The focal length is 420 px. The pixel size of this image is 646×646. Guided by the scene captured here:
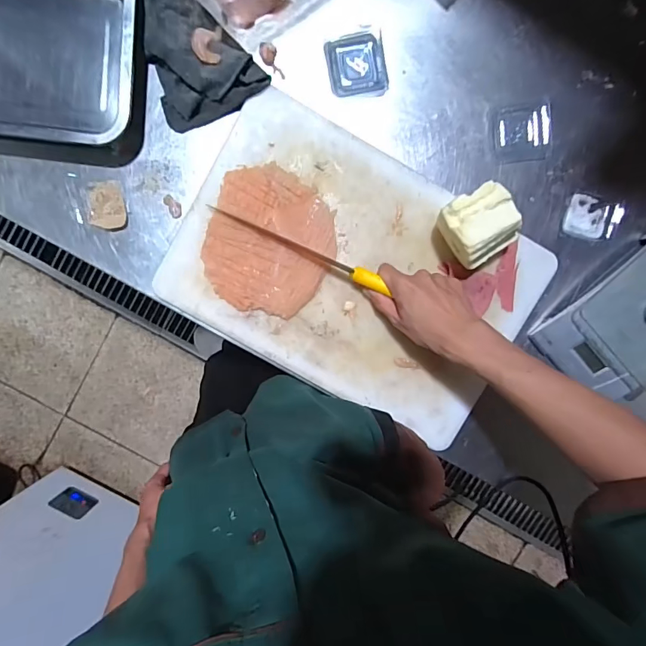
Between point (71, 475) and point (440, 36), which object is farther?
point (71, 475)

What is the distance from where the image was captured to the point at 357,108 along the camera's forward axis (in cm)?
54.1

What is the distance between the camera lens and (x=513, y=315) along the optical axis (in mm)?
550

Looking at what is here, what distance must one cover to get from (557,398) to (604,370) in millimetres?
229

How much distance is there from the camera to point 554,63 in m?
0.54

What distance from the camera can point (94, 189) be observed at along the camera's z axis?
0.54m

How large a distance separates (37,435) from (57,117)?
127.5 centimetres

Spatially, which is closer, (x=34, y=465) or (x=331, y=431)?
(x=331, y=431)

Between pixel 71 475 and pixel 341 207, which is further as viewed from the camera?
pixel 71 475

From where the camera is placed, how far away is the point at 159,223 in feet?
1.81

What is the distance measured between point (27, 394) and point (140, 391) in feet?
1.26

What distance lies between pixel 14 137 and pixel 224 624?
22.49 inches

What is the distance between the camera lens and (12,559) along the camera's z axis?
96.7 centimetres

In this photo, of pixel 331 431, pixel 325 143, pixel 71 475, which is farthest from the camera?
pixel 71 475

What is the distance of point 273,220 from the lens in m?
0.53

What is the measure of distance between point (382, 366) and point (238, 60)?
41.3cm

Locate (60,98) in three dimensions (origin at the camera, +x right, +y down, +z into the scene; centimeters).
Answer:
(-32.9, -28.0, 53.7)

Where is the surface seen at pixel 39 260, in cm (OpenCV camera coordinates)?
(-94.1, -20.3, 139.6)

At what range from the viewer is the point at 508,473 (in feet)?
1.89

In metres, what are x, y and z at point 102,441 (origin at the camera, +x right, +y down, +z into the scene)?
(-0.765, 0.415, 1.427)

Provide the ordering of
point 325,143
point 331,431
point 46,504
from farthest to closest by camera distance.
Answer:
point 46,504 > point 325,143 > point 331,431

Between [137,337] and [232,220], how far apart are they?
3.361 ft

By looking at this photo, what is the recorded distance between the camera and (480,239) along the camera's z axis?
45.6 cm
